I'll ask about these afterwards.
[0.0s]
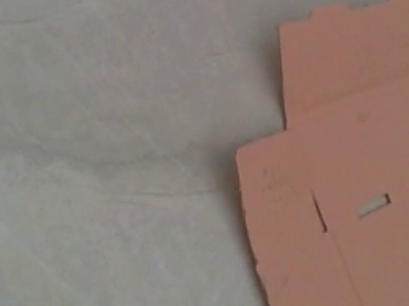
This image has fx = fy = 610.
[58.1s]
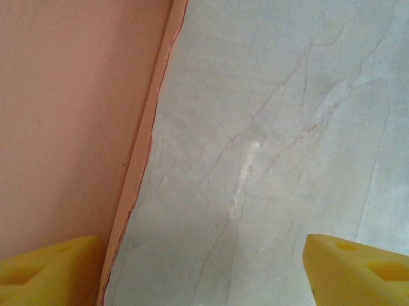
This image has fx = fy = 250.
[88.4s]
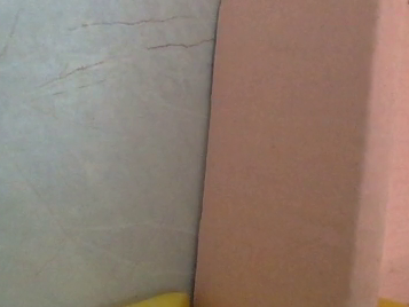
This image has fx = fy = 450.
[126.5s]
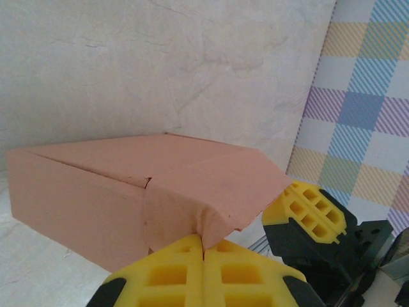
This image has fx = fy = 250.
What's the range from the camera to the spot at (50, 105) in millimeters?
168

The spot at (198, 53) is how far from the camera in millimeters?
270

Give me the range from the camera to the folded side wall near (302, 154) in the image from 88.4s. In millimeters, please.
70

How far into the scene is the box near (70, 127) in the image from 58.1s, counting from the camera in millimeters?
98

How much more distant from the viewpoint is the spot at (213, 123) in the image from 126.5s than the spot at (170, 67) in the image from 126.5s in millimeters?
88

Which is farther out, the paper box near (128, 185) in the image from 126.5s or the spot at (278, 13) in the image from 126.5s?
spot at (278, 13) in the image from 126.5s

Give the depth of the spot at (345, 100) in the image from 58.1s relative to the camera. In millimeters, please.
149

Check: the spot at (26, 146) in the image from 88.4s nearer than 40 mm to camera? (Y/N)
N

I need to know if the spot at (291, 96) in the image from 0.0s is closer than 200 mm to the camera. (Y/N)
N

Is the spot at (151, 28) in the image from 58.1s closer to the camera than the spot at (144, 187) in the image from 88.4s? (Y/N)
N

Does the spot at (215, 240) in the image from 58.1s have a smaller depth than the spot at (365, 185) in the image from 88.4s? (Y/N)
N

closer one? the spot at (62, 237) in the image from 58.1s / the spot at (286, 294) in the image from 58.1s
spot at (62, 237) in the image from 58.1s

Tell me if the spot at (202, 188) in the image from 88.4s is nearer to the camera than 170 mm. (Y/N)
Y

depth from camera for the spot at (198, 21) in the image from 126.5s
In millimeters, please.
256

